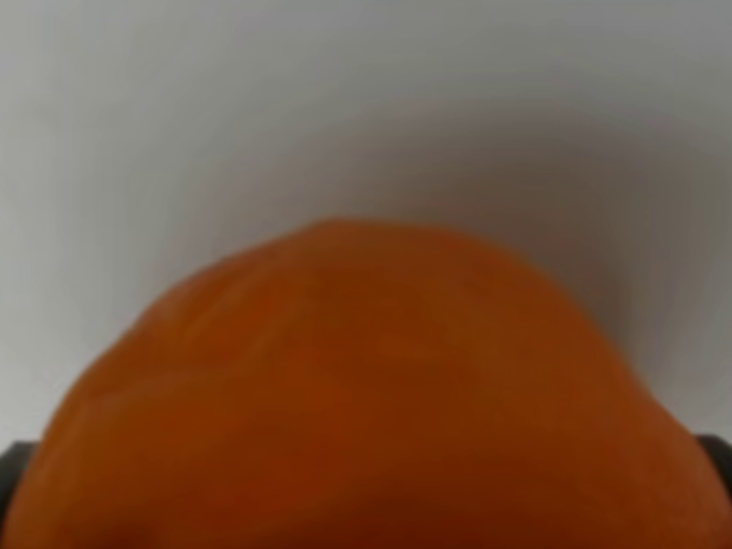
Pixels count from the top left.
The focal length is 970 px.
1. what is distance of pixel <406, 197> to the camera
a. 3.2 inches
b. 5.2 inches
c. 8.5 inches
b
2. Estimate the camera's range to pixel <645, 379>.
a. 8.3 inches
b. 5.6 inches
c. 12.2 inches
b
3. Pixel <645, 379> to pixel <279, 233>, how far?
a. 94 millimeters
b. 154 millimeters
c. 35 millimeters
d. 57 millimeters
d
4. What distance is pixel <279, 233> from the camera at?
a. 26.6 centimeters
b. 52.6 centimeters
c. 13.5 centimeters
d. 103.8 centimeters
c
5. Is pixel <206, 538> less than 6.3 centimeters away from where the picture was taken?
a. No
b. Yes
a
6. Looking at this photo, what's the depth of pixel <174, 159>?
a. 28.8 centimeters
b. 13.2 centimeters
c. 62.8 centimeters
b
